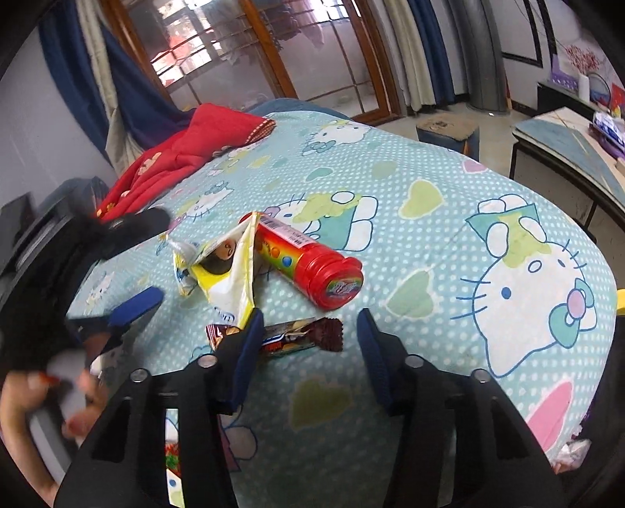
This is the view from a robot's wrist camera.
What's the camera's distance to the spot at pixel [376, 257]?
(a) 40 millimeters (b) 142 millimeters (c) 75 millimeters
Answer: b
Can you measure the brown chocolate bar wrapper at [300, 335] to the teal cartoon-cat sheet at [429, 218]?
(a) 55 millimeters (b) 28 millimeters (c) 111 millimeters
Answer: c
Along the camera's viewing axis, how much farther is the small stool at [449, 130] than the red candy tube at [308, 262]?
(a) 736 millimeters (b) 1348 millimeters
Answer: a
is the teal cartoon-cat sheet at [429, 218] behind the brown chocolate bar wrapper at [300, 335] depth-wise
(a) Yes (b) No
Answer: a
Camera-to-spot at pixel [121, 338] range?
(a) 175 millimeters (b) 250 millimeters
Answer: a
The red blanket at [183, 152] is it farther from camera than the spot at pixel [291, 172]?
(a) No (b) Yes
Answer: b
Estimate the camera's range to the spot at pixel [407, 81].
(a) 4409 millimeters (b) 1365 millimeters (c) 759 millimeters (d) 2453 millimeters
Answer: b
